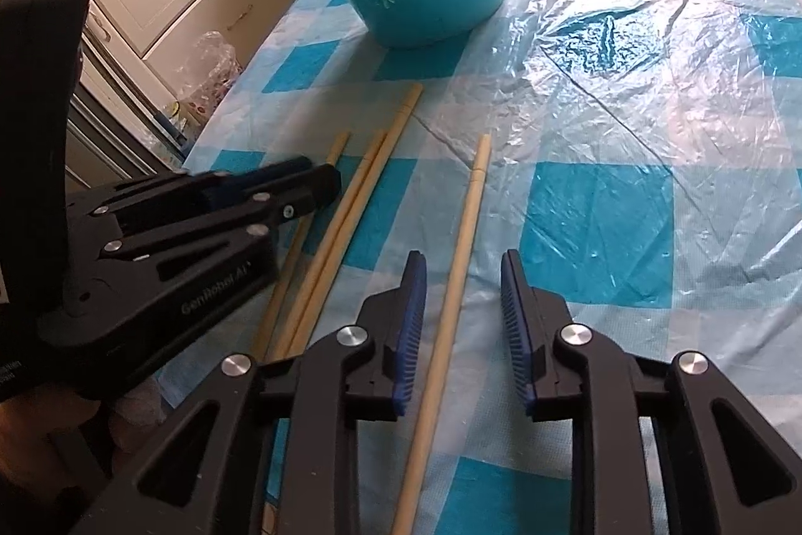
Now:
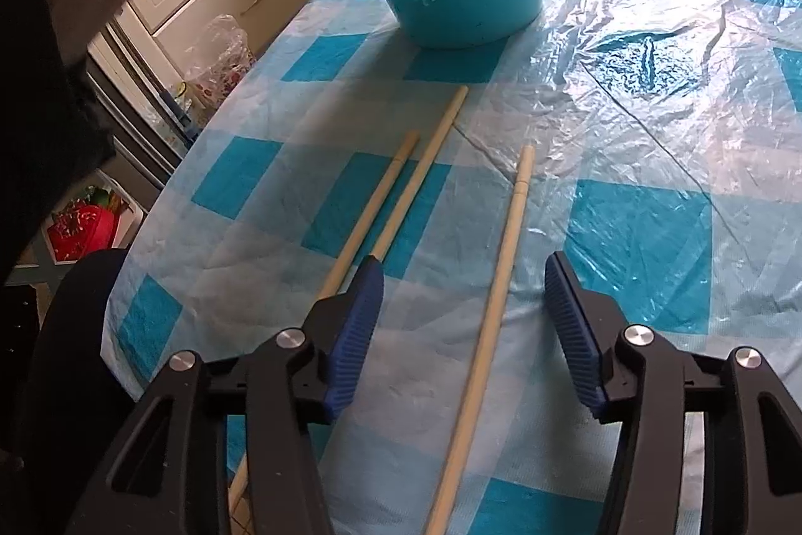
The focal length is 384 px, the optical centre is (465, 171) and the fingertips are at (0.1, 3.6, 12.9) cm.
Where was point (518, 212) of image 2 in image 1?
[474, 199]
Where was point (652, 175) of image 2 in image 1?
[611, 152]
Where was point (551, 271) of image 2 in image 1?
[503, 263]
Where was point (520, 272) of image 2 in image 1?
[481, 256]
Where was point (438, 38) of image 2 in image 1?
[402, 38]
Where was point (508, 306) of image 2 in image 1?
[469, 290]
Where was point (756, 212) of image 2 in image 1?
[721, 181]
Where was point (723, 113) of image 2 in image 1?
[685, 84]
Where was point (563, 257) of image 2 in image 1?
[514, 251]
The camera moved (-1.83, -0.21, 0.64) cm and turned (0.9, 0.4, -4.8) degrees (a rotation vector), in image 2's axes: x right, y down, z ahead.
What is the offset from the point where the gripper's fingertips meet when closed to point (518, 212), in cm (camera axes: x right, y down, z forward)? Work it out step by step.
Same point in image 1: (474, 199)
Lens distortion: small
With the camera's turn undone = (474, 199) rotated by (-0.9, -0.4, 4.8) degrees = (469, 206)
Disparity in x = 469 − 518 = -49 px
Pixels from centre = 469 − 465 = 4 px
Depth = (focal length × move right − pixels from centre × move ahead) / disparity = (384 × (-1.83) − 4 × 0.64) / (-49) = (-702.72 − 2.56) / (-49) = -705.28 / (-49) = 14.4 cm
Right of the camera = (x − centre x) × depth / focal length = (518 − 465) × 14.4 / 384 = 2.0 cm
Down from the camera = (y − centre y) × depth / focal length = (212 − 171) × 14.4 / 384 = 1.5 cm
Offset = (right, down, depth) − fingertips = (2.0, 1.5, 14.4) − (0.1, 3.6, 12.9) = (1.9, -2.1, 1.5) cm
If I closed now, would that point be between the fingertips? no
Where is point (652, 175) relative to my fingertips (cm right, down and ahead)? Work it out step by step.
Same point in image 1: (611, 152)
Lens distortion: too large to triangulate
Depth ≈ 14.9 cm
Right of the camera ≈ 8.0 cm
Down from the camera ≈ 0.2 cm
Offset = (right, down, depth) − fingertips = (8.0, 0.2, 14.9) − (0.1, 3.6, 12.9) = (7.9, -3.4, 2.0) cm
If I closed now, would that point be between the fingertips? no
